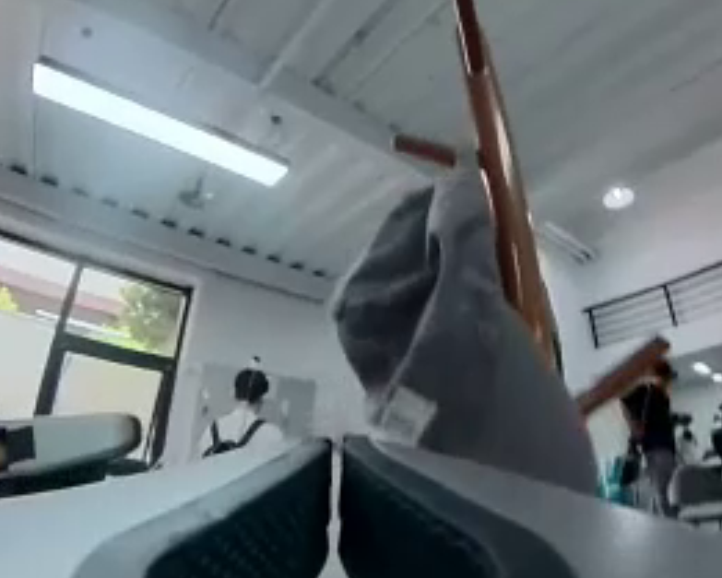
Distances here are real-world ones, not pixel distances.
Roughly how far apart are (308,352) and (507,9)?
122.44 inches

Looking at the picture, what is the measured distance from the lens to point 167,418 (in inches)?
123.28

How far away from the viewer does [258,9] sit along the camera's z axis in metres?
1.463

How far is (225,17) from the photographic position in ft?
4.900

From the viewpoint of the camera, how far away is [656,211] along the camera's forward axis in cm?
627.0

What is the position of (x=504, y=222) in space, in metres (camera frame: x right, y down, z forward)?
(0.106, -0.047, 0.296)

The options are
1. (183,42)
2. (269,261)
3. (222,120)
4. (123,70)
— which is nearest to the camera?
(183,42)

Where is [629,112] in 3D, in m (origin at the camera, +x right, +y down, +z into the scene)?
(1.459, -0.913, 1.921)

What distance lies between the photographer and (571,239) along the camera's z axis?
6.712m

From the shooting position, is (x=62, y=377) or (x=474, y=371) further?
(x=62, y=377)

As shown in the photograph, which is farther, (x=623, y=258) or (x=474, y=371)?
(x=623, y=258)

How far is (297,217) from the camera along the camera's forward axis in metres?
3.023

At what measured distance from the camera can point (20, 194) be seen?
2516 millimetres

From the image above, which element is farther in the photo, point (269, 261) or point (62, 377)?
point (269, 261)

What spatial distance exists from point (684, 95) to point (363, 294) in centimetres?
236.3

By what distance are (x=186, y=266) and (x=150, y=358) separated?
816 mm

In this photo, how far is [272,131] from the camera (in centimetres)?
217.2

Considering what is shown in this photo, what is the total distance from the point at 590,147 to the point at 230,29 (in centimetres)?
197.7

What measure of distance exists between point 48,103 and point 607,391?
277.8 cm

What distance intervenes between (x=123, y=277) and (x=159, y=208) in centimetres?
76.0

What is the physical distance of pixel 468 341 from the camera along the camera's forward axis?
22.9cm

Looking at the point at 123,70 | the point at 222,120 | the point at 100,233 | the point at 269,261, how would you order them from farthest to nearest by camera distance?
the point at 269,261 → the point at 100,233 → the point at 222,120 → the point at 123,70

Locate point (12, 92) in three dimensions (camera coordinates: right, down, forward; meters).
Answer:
(-1.990, -1.063, 1.787)
